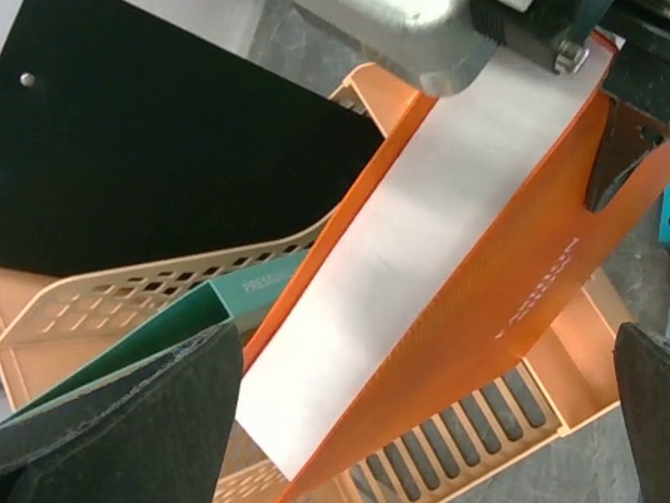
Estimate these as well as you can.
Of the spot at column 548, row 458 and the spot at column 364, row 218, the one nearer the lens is the spot at column 364, row 218.
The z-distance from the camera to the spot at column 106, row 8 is forty-two centimetres.
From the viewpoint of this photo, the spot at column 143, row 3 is sixty-six centimetres away.
